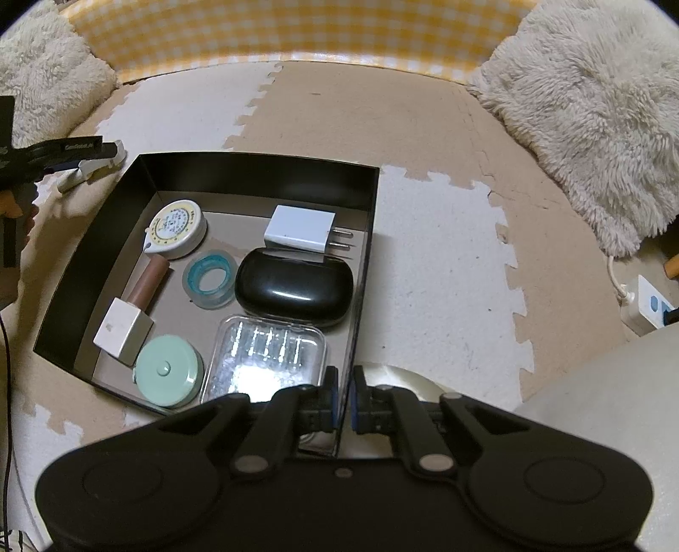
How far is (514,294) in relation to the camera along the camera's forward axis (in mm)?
245

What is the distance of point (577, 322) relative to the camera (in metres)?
0.24

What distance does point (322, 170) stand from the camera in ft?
0.69

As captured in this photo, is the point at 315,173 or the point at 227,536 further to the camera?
the point at 315,173

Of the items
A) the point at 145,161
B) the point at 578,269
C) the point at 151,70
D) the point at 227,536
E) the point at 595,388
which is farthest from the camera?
the point at 151,70

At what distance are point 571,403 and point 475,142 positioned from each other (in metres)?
0.33

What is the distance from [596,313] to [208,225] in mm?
379

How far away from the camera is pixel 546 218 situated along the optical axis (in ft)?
0.96

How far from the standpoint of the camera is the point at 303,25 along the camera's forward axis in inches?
14.38

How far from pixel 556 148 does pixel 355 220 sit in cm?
28.3

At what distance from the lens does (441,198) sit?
288 mm

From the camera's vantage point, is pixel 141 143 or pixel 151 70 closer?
pixel 141 143

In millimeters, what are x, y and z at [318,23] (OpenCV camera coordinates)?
(-45, -429, 360)

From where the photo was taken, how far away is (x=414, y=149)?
322 millimetres

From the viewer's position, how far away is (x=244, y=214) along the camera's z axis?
0.26 m

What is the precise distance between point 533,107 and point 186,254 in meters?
0.43

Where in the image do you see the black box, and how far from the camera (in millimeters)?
[254,169], 216 millimeters

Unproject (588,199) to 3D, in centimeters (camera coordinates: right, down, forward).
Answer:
(29.0, -11.5, 28.5)
